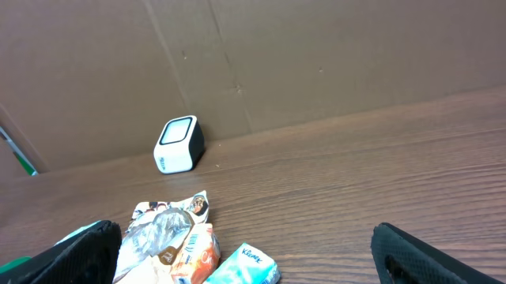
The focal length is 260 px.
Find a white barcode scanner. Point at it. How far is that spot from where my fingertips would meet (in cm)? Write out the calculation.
Where the fingertips would meet: pixel (250, 234), depth ≈ 9.5 cm
White barcode scanner: pixel (179, 147), depth ≈ 55.3 cm
Forward = object depth - fingertip depth = 55.3 - 9.5 = 45.8 cm
Right of the fingertips ≈ -15.2 cm
Down from the fingertips ≈ -2.2 cm
Total distance = sqrt(forward^2 + right^2 + down^2) = sqrt(45.8^2 + (-15.2)^2 + (-2.2)^2) = 48.3 cm
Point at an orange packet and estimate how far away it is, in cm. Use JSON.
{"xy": [195, 263], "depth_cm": 27.0}
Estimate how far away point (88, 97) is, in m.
0.713
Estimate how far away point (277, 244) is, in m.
0.322
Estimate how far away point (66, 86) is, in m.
0.709
